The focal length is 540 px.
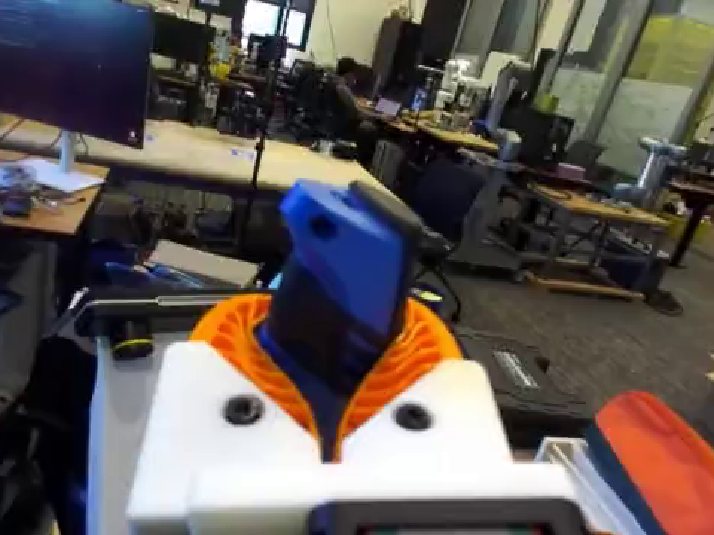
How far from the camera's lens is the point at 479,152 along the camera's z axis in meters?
3.812

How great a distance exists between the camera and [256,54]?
375.1 cm

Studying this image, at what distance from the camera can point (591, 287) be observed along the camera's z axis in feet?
13.220

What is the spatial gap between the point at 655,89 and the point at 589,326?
8.156 ft

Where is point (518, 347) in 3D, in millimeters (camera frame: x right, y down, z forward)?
(268, 133, 934)

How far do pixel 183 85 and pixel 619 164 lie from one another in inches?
149.28

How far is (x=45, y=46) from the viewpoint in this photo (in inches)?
50.41

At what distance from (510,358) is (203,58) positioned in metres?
3.023

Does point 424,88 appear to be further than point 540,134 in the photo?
Yes

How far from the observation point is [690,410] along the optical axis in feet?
9.334

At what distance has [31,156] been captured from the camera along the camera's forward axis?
1.397m

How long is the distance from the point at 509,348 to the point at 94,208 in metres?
1.007

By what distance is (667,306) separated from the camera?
4.304 m

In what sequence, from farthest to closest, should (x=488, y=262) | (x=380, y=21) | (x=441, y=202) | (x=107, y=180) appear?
(x=380, y=21) → (x=488, y=262) → (x=441, y=202) → (x=107, y=180)

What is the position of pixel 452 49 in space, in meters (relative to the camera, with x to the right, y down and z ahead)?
(0.855, -1.963, 4.936)

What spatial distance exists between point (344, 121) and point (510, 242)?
1.573 meters

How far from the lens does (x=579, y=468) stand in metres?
0.706

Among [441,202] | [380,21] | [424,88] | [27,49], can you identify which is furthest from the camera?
[380,21]

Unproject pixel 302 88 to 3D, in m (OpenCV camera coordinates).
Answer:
(-0.424, -1.392, 4.182)

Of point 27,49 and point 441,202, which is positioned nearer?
point 27,49

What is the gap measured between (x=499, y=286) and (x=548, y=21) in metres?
2.759

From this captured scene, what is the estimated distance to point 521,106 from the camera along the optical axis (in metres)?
4.036

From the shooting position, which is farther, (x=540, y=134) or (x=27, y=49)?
(x=540, y=134)
